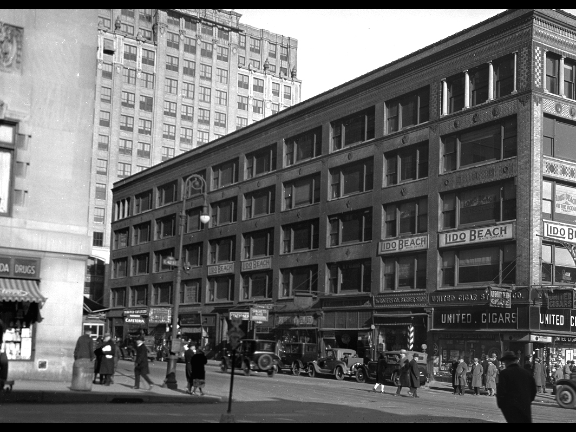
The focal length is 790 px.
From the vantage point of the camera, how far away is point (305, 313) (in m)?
57.2

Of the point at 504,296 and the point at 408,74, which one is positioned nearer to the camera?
the point at 504,296

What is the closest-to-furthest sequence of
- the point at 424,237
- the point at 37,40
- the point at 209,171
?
the point at 37,40
the point at 424,237
the point at 209,171

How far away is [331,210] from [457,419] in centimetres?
3726

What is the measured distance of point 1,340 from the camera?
1931 centimetres

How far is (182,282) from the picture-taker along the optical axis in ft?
246

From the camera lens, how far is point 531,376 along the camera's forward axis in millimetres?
13770

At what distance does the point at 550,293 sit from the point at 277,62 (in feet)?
104

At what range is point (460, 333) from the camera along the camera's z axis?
1779 inches

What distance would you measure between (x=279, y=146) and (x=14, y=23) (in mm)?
42316

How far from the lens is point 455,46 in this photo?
1906 inches

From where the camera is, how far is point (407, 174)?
170 feet

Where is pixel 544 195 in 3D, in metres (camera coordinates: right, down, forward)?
(13.90, -1.10, 43.30)

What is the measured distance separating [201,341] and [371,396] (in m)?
39.5

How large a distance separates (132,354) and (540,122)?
30.8 metres

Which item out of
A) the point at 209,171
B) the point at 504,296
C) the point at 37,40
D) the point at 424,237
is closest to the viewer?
the point at 37,40

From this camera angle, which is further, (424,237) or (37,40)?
(424,237)

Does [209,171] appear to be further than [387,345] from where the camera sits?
Yes

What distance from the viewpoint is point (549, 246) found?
43.3 meters

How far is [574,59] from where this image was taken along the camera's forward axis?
45.3 metres

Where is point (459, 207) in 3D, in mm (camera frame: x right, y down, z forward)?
(10173, -499, 47422)

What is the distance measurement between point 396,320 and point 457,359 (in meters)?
6.29

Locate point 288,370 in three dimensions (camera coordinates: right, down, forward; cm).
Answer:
(1, 918, 4742)
